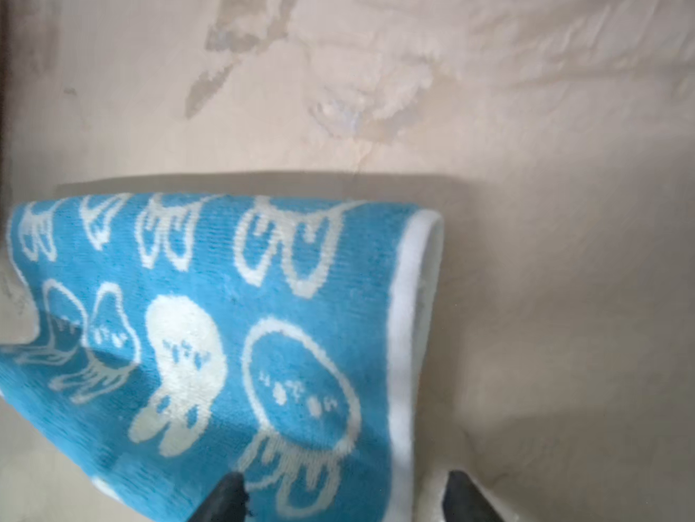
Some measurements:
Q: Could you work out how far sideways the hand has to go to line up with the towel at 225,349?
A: left 4 centimeters
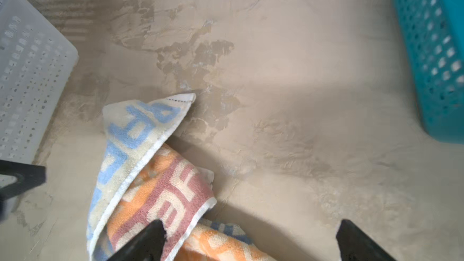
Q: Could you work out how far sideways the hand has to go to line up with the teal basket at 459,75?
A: right 14 centimeters
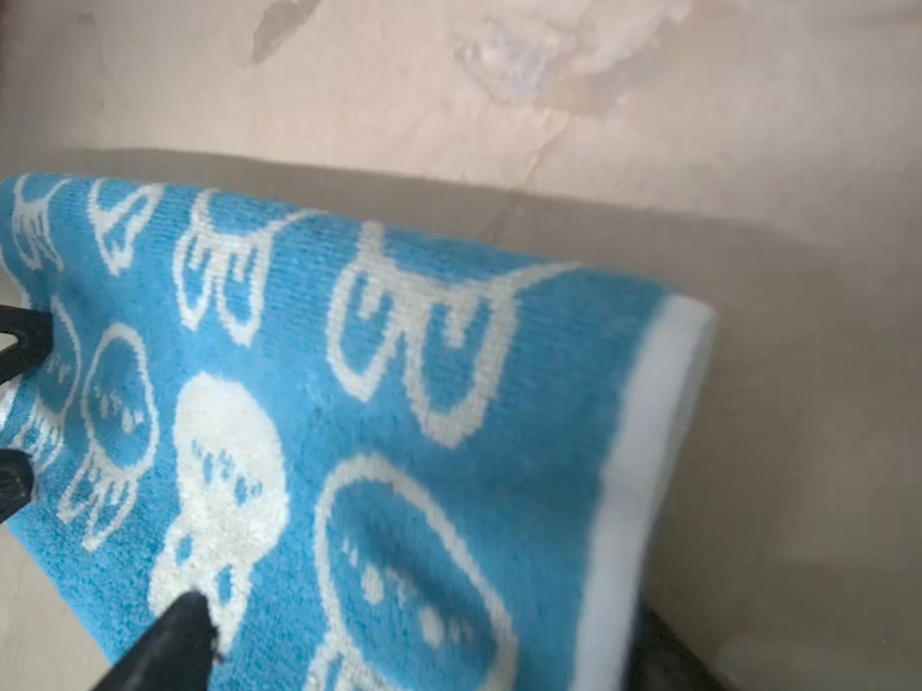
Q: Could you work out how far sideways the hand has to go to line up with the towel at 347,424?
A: left 1 centimeter
